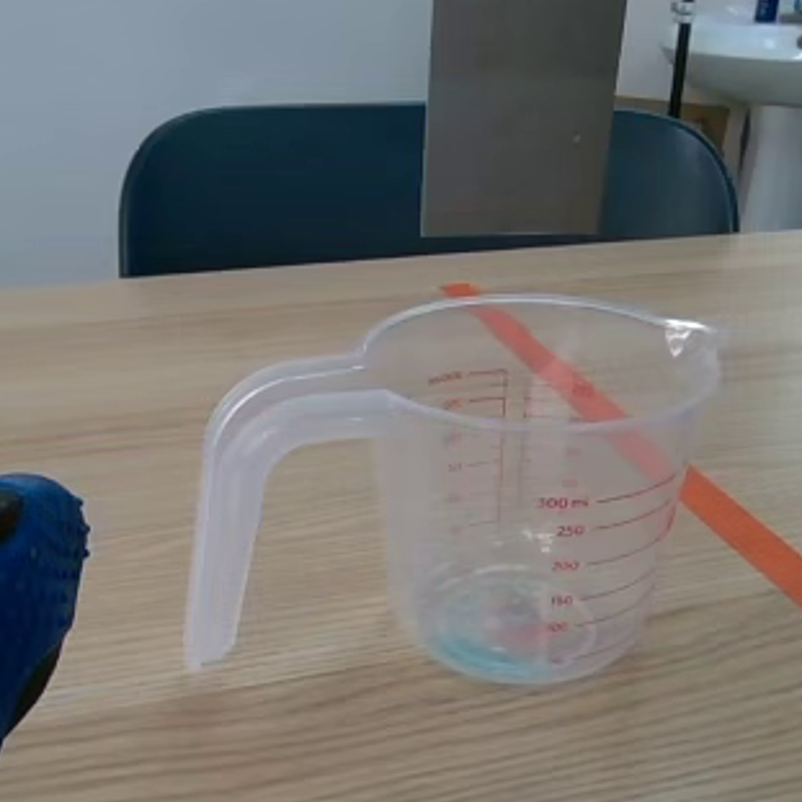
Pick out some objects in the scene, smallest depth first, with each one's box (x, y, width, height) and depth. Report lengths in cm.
clear plastic measuring cup: [186, 297, 533, 386]; 22.6 cm
dark blue chair: [121, 103, 617, 173]; 67.1 cm

